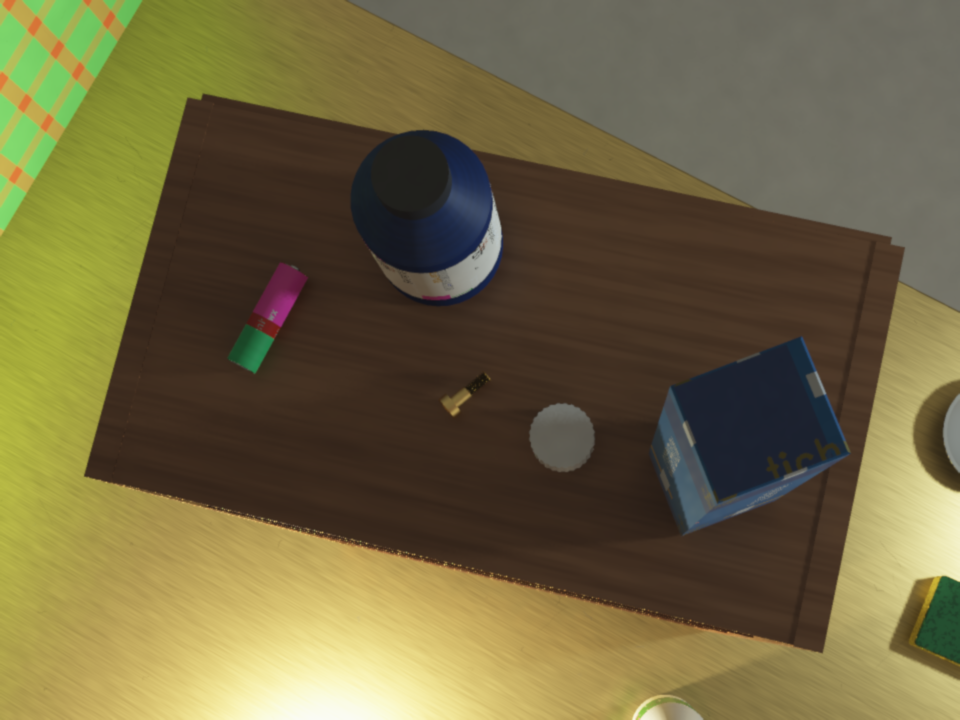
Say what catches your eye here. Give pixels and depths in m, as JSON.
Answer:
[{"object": "battery", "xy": [267, 317], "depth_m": 0.692}, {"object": "box", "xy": [744, 436], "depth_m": 0.473}]

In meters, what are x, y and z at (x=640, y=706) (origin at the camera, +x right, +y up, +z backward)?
(0.140, -0.301, -1.348)

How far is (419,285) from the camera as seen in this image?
658 mm

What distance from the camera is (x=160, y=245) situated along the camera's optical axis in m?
0.715

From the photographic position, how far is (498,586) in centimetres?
138.2

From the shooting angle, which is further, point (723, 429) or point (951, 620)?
point (951, 620)

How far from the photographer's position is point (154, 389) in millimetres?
705

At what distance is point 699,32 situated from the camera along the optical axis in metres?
2.244

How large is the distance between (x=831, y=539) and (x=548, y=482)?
0.125m

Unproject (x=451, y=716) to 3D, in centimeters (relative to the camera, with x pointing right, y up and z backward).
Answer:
(-2.5, -31.5, -136.7)

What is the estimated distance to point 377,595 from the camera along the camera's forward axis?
1389mm

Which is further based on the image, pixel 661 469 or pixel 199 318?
pixel 199 318

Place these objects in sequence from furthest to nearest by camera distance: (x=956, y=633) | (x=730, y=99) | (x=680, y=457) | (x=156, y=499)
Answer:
1. (x=730, y=99)
2. (x=156, y=499)
3. (x=956, y=633)
4. (x=680, y=457)

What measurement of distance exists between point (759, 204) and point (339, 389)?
1.585 metres

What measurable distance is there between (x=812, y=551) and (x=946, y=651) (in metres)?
0.707

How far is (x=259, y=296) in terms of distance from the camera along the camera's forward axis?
2.324ft

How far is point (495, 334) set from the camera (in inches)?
27.46

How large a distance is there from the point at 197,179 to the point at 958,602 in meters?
0.855
